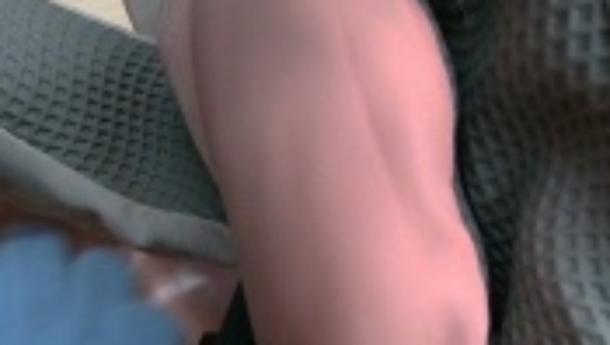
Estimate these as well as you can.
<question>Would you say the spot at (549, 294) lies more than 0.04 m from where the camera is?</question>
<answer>Yes.</answer>
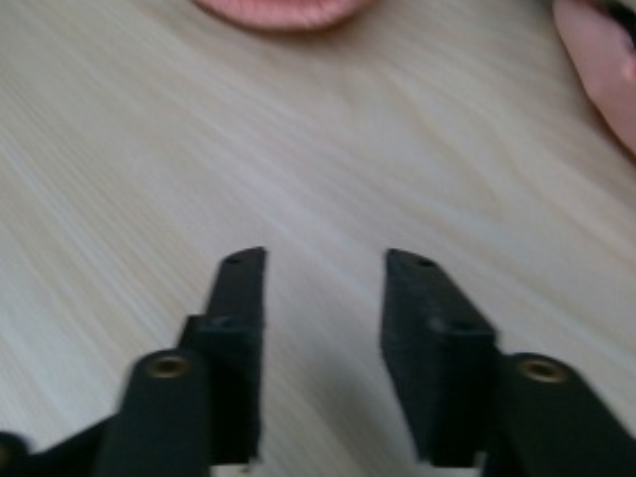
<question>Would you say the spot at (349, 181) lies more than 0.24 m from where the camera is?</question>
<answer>No.</answer>
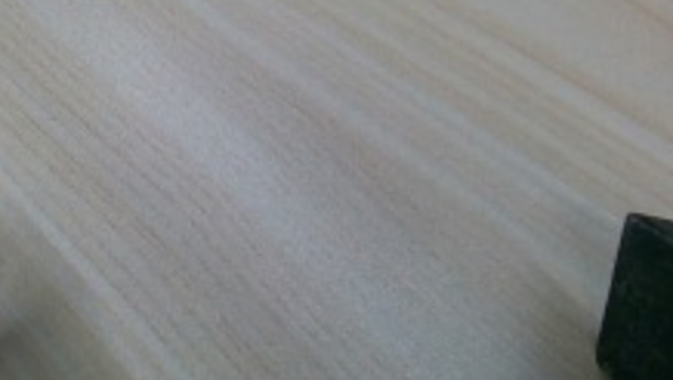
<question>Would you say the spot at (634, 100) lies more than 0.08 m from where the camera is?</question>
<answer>Yes.</answer>
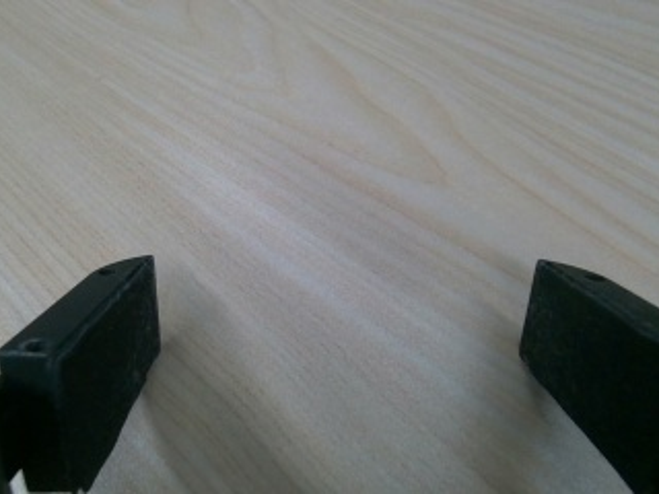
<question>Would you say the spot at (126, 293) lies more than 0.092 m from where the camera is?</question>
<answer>No.</answer>
